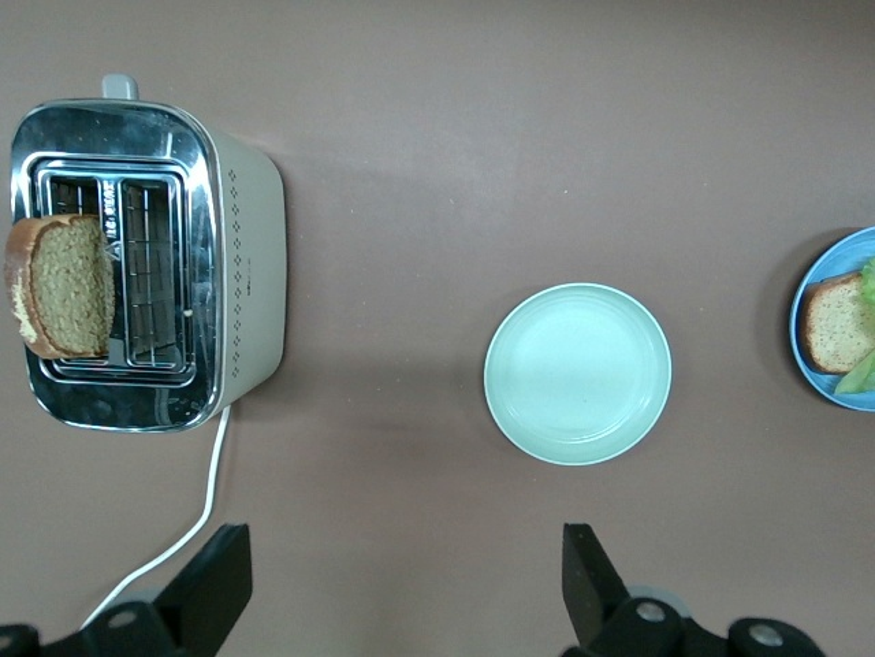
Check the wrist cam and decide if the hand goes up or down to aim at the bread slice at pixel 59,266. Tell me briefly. Nudge it up.
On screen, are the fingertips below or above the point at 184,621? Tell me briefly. The fingertips appear above the point at 184,621 in the frame.
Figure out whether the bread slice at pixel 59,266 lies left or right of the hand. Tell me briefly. It's left for the bread slice at pixel 59,266.
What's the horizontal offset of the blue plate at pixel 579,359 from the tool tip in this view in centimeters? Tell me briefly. Close to 15.9 cm to the right.
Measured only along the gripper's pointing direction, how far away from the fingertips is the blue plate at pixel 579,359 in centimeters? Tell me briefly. I'd say 41.4 cm.
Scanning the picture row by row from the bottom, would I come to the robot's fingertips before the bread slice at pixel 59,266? Yes.
